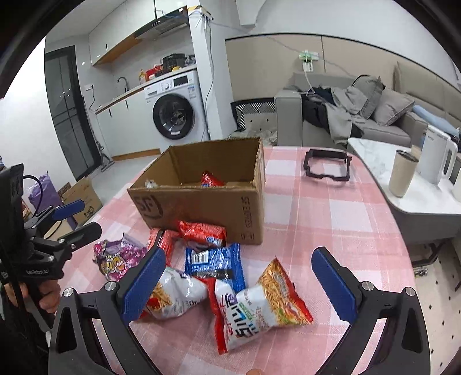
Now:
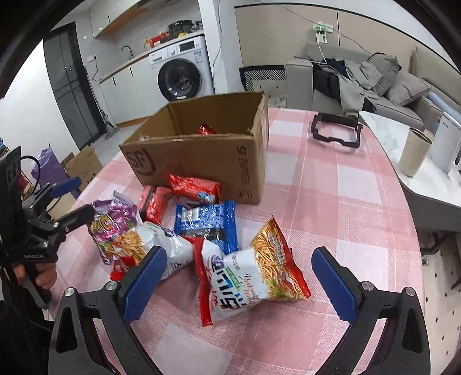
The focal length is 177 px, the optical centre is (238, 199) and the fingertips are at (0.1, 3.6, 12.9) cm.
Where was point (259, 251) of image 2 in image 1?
[267, 288]
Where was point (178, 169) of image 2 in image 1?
[185, 215]
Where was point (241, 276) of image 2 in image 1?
[253, 309]
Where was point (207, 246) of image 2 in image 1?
[219, 285]
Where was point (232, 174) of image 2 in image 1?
[236, 219]
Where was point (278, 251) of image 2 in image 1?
[282, 286]
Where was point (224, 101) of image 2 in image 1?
[224, 147]
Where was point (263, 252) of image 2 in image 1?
[270, 288]
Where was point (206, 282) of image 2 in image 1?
[220, 316]
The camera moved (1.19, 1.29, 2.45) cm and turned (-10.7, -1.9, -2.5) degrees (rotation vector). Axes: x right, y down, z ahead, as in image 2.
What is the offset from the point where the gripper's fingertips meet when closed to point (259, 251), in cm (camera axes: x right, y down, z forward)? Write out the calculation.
Match in image 1: (267, 288)
Lens distortion: too large to triangulate
Estimated depth ≈ 13.3 cm
Right of the camera ≈ 1.7 cm
Down from the camera ≈ 4.0 cm
Offset = (right, down, depth) − fingertips = (1.7, 4.0, 13.3) − (0.1, 3.6, 12.9) = (1.6, 0.4, 0.4) cm
Between the fingers? yes
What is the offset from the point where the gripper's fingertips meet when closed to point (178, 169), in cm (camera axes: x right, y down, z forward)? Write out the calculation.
Match in image 1: (185, 215)
Lens distortion: too large to triangulate
Estimated depth ≈ 21.3 cm
Right of the camera ≈ -7.6 cm
Down from the camera ≈ -3.8 cm
Offset = (right, down, depth) − fingertips = (-7.6, -3.8, 21.3) − (0.1, 3.6, 12.9) = (-7.7, -7.4, 8.4) cm
Between the fingers? no
